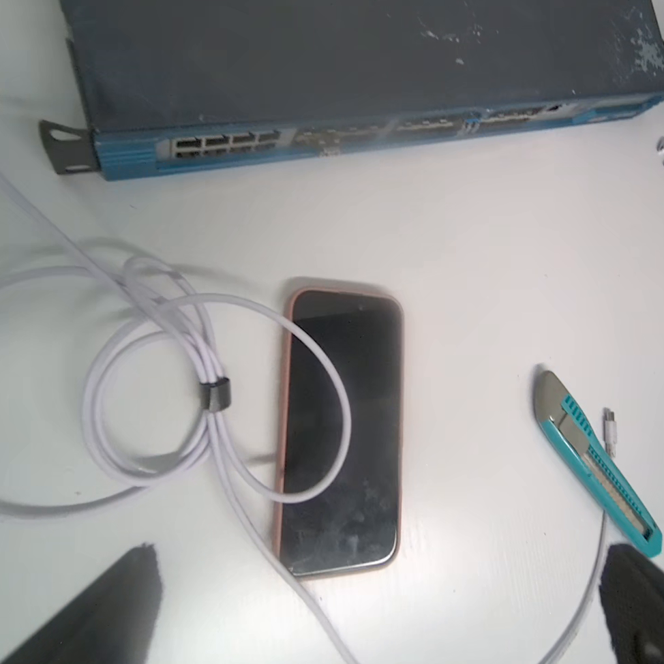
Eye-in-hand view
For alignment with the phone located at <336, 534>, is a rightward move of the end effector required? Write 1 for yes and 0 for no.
0

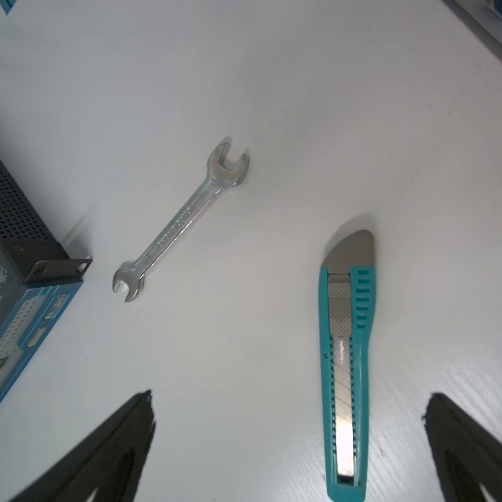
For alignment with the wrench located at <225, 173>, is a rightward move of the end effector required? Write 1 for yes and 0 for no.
0

